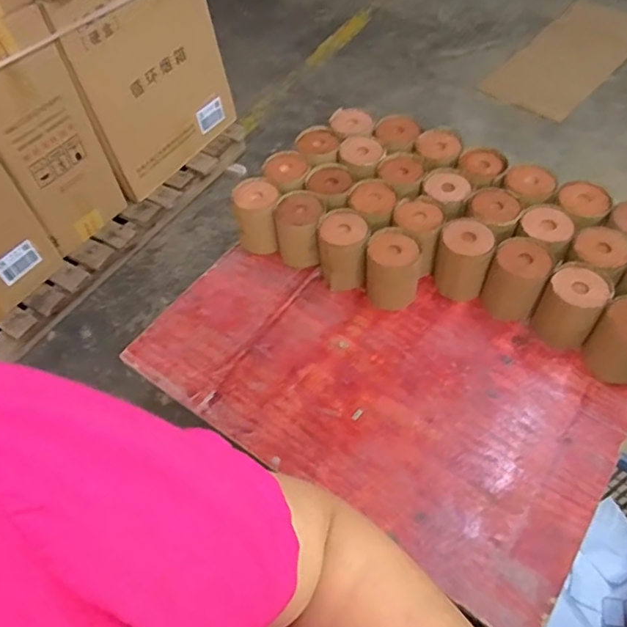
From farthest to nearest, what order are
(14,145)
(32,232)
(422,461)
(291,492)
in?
(32,232)
(14,145)
(422,461)
(291,492)

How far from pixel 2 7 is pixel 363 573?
51.39 inches

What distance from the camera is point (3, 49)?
3.682 ft

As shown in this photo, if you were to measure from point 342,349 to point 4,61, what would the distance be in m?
0.945

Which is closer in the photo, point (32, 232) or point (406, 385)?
point (406, 385)

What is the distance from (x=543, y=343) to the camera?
2.774ft

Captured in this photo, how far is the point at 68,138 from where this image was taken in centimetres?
133.4

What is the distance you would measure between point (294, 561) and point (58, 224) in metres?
1.378

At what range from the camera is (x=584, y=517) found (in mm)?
692

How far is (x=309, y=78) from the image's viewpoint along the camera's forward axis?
213.7cm

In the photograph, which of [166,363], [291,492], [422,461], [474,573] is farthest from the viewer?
[166,363]

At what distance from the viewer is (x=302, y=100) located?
6.519 feet

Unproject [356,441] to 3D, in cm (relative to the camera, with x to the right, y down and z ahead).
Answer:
(6.2, 18.2, 77.5)

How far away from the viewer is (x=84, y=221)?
1466 millimetres

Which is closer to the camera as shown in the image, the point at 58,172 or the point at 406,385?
the point at 406,385

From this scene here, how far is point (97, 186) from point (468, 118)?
1262 mm

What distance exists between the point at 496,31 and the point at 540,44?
20.0cm

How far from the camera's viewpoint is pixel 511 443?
2.489ft

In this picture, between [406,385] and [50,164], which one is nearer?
[406,385]

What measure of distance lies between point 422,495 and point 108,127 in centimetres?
122.1

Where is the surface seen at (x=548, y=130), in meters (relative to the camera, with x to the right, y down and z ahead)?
(0.786, -0.614, 1.818)

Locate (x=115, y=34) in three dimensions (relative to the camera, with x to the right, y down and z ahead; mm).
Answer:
(-489, -689, 1340)

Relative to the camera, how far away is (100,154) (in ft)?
4.694
